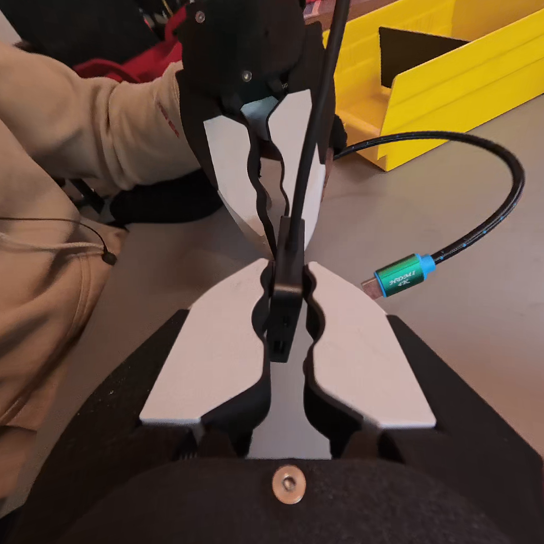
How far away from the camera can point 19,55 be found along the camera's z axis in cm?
33.3

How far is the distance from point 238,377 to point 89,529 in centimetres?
3.6

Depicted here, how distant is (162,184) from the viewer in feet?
1.344

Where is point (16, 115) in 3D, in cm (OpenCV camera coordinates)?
(-27.0, -16.6, 33.2)

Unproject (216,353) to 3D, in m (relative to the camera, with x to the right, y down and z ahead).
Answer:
(-0.015, 0.022, 0.079)

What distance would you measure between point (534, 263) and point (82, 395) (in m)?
0.387

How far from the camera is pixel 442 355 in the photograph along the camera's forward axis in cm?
19.2

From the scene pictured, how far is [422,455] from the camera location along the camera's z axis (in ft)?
0.178

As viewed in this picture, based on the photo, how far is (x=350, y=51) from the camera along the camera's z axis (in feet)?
1.378

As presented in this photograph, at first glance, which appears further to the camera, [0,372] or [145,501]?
[0,372]

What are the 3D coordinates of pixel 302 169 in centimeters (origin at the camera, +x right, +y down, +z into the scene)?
(1.3, -4.1, 11.7)

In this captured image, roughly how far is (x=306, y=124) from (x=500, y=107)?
13.03 inches

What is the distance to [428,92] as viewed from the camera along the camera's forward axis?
0.913 feet

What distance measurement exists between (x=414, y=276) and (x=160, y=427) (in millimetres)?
140

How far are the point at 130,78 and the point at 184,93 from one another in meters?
0.729

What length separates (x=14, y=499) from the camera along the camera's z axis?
211mm

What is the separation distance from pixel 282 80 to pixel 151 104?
0.213 meters

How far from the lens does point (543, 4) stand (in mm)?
337

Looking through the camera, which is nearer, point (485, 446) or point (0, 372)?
point (485, 446)

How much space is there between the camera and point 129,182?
0.410 metres
